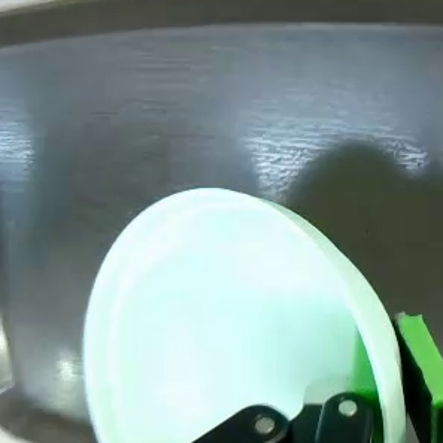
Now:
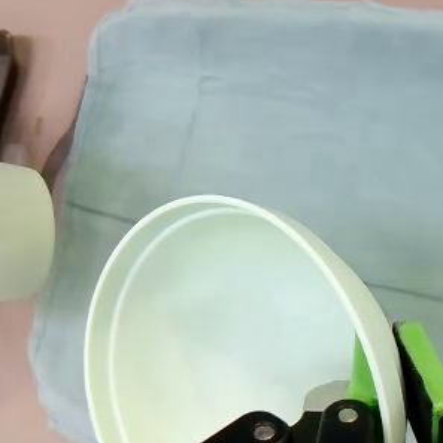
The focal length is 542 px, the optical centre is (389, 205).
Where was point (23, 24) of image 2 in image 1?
out of view
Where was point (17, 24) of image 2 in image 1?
out of view
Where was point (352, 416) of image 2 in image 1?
on the gripper
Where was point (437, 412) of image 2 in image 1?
on the gripper
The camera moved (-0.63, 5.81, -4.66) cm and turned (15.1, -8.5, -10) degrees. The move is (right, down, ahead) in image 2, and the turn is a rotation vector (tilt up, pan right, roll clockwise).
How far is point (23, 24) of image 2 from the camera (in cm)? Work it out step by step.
Same point in image 1: out of view, so can't triangulate
Estimated depth ≈ 42.8 cm
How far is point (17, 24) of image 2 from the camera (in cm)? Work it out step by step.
Same point in image 1: out of view, so can't triangulate
Estimated depth ≈ 43.1 cm
